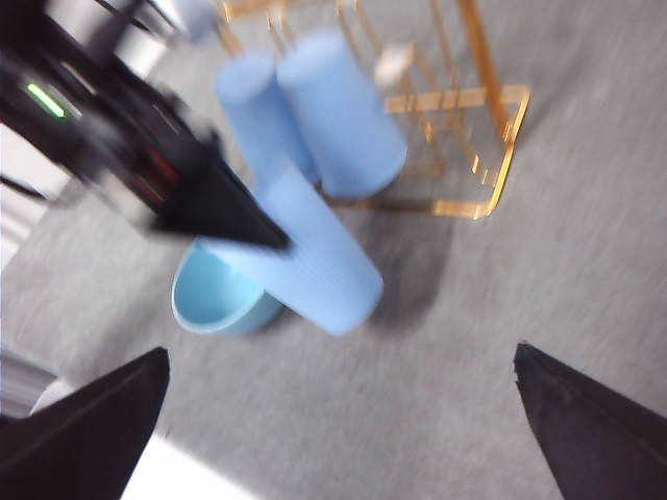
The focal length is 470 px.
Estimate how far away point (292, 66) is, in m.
0.351
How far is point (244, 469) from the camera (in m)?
0.367
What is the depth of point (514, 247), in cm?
35.3
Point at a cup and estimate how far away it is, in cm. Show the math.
Pixel: (357, 146)
Opposite edges: (310, 35), (376, 192)
Apparent span = √((376 − 310)² + (192 − 35)²) = 170 px
True span ≈ 13.4 cm
Distance from the camera = focal length × true span / apparent span = 470 × 13.4 / 170 = 37.0 cm
